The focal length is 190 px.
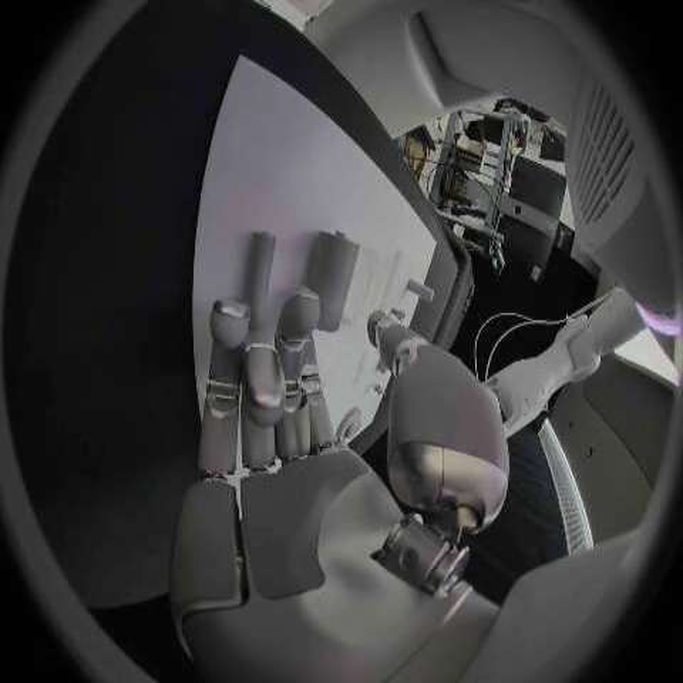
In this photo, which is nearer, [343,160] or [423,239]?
[343,160]

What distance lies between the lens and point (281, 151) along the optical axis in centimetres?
9.4

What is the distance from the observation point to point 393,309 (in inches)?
10.86

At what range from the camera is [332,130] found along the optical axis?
0.355ft

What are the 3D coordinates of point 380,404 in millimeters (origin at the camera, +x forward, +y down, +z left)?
(498, 141, -120)

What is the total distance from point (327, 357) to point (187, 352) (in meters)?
0.139

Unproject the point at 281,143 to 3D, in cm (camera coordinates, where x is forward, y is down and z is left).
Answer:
(9.1, -9.8, 3.4)

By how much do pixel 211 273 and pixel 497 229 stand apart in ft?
4.365

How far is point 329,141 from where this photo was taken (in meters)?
0.111

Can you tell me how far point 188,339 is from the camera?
105 mm

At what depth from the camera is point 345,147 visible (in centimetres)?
12.2

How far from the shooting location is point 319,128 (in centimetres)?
10.2

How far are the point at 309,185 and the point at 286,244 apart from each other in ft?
0.124

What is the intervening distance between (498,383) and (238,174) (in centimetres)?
50.7

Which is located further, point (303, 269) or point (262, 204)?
point (303, 269)

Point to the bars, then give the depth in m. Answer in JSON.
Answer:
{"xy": [330, 278], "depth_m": 0.141}

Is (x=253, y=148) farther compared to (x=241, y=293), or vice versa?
(x=241, y=293)

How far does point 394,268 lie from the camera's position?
239 millimetres
